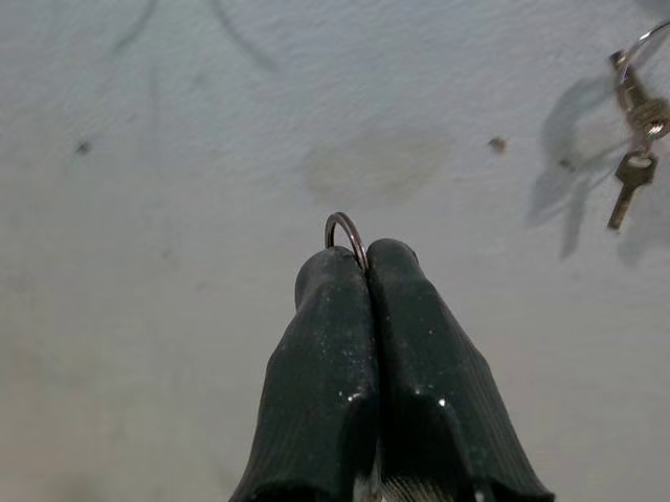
How far into the scene is the spot at x=538, y=220, counting from the camera in inches? Round it. Just the number. 9
16 inches — is the spot at x=163, y=66 closer than that to the camera? yes
Nearer to camera: the spot at x=21, y=165, or the spot at x=629, y=345? spot at x=629, y=345
What's the distance to the spot at x=62, y=20 from the camera position in inches? Round it. Just the number. 9
Could you estimate how far the spot at x=525, y=114 is from the camera in inches? Round it. Just the number. 8
How far does the spot at x=41, y=286 lie from the point of view of this shot in inches? Round it. Just the number. 13
What's the 3D distance the spot at x=538, y=220 to the spot at x=163, y=66 in inches? Round it. Just the number. 8
